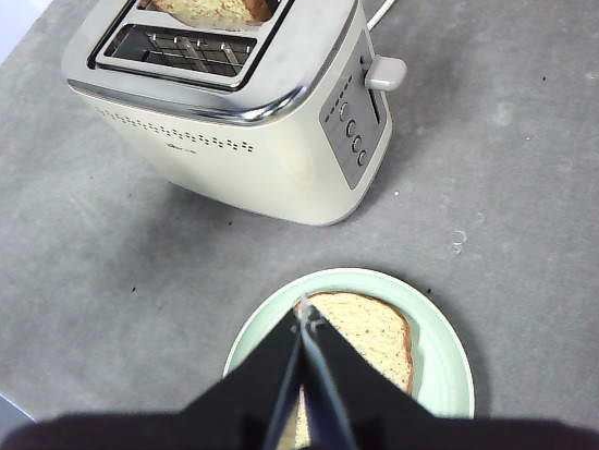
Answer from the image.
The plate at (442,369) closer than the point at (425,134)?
Yes

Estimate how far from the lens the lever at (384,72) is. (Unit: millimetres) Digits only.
378

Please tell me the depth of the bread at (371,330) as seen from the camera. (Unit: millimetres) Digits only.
399

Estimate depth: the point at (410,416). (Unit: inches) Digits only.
3.0

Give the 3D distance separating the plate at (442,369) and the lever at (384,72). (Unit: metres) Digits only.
0.236

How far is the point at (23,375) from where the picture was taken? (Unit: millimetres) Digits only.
518

